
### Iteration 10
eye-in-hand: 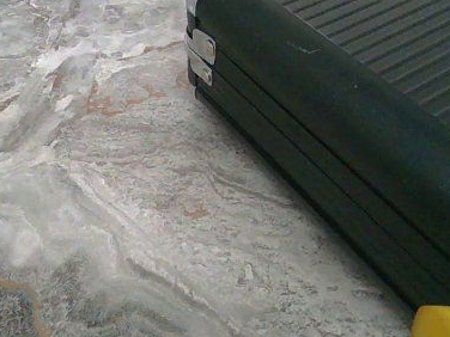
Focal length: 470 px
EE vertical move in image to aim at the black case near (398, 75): Up

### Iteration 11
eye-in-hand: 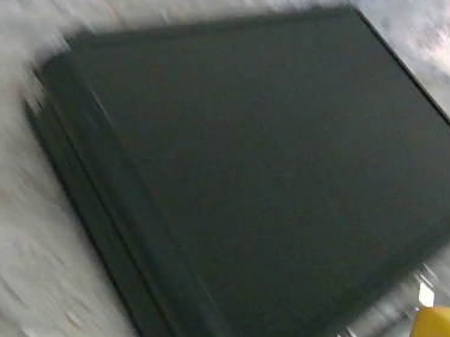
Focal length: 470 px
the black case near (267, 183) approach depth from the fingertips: 15.3 cm

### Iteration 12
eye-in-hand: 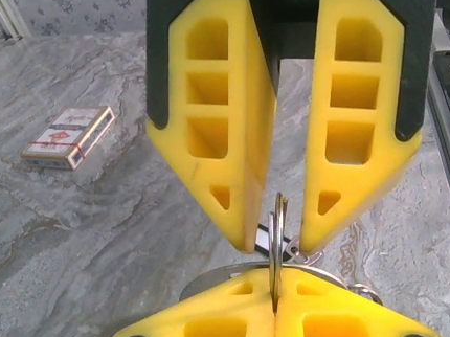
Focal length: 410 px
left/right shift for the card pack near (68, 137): 21.3 cm to the left

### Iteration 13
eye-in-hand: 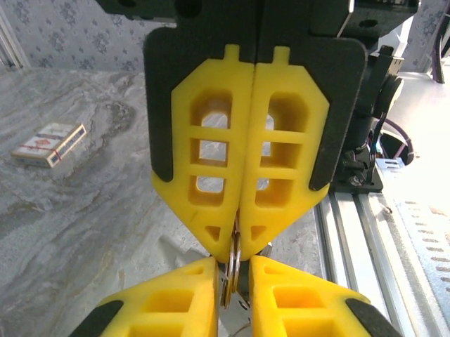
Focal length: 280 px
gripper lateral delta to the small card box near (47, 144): 26.5 cm to the left
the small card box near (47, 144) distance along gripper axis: 29.9 cm
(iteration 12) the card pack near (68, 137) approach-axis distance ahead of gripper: 31.6 cm
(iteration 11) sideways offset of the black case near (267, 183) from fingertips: 5.2 cm to the right
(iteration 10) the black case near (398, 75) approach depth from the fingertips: 6.0 cm
